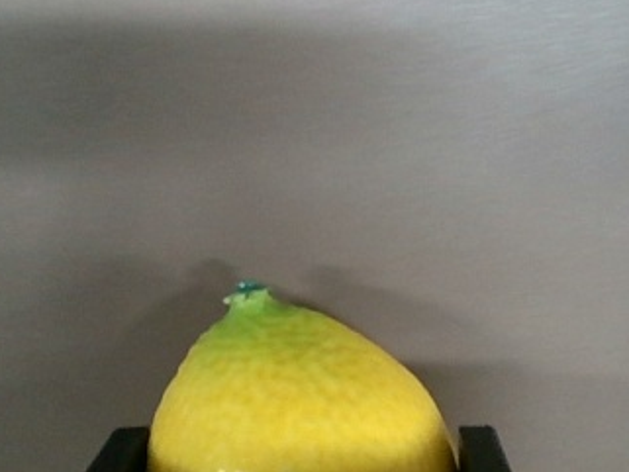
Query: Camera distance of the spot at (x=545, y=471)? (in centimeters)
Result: approximately 19.0 cm
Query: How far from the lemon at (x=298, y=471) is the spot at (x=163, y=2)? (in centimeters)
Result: approximately 9.7 cm
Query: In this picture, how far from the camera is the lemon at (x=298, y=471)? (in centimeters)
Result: approximately 13.0 cm
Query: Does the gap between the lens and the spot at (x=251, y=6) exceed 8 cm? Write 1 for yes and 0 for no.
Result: 1
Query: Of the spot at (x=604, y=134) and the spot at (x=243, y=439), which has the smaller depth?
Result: the spot at (x=243, y=439)
